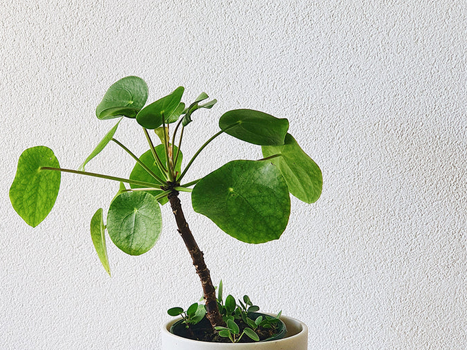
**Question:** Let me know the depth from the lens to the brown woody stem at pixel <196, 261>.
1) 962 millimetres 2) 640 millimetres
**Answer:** 1) 962 millimetres

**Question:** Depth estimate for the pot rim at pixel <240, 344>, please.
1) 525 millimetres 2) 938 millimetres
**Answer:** 2) 938 millimetres

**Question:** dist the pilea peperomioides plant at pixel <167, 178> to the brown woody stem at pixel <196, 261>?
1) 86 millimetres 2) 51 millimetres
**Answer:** 1) 86 millimetres

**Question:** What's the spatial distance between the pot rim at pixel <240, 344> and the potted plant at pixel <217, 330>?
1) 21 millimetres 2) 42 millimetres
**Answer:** 2) 42 millimetres

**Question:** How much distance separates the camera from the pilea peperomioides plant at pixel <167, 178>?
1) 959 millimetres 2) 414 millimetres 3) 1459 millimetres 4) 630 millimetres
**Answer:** 1) 959 millimetres

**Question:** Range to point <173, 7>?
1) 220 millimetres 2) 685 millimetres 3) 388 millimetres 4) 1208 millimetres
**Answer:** 4) 1208 millimetres

